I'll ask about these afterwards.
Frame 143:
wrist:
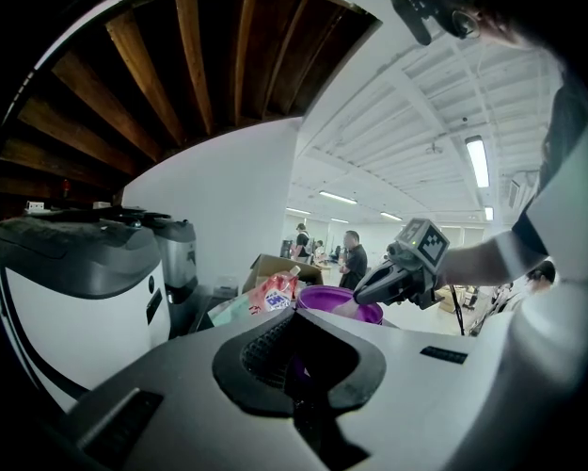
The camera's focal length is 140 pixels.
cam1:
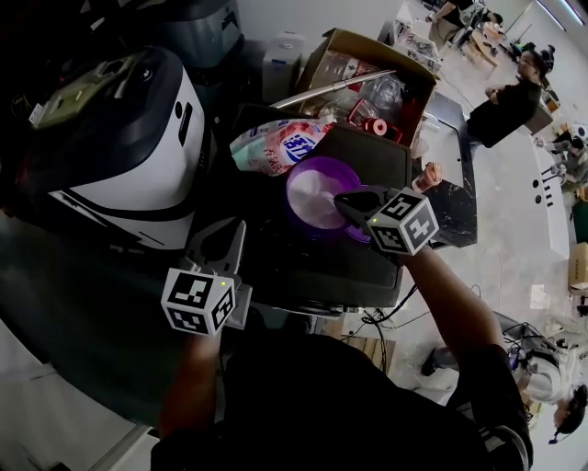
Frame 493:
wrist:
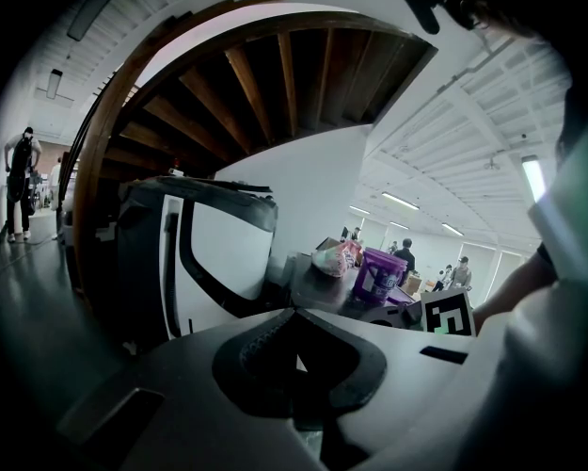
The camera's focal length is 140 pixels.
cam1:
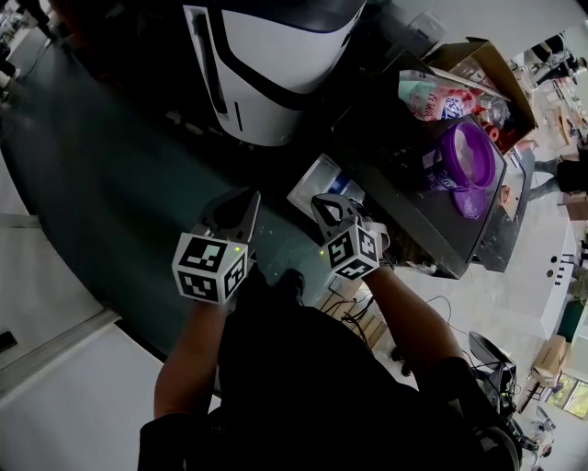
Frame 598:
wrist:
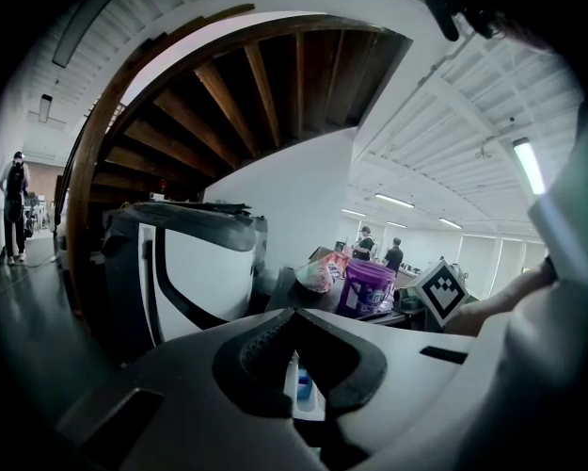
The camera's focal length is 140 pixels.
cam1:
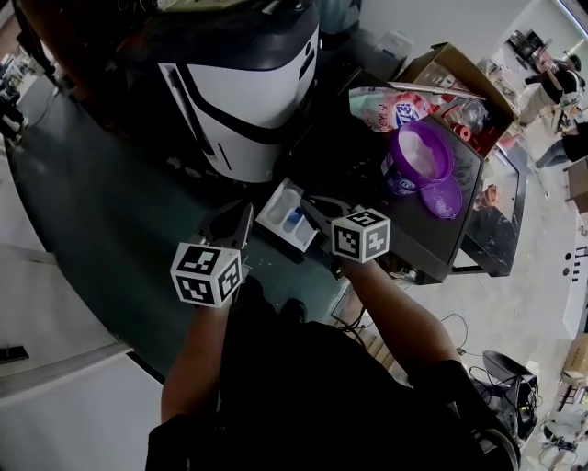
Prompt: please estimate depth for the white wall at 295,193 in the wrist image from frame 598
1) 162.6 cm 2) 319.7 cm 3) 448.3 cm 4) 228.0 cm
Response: 1) 162.6 cm

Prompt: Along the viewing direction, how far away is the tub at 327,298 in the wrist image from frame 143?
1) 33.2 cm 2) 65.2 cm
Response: 1) 33.2 cm

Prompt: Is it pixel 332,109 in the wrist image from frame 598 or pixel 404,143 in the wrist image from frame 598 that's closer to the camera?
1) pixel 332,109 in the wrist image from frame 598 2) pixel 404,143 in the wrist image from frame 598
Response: 1) pixel 332,109 in the wrist image from frame 598

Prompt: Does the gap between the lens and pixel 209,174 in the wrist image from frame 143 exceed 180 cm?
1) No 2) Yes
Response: 1) No

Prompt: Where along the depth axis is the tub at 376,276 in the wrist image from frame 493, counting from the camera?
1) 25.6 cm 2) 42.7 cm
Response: 2) 42.7 cm

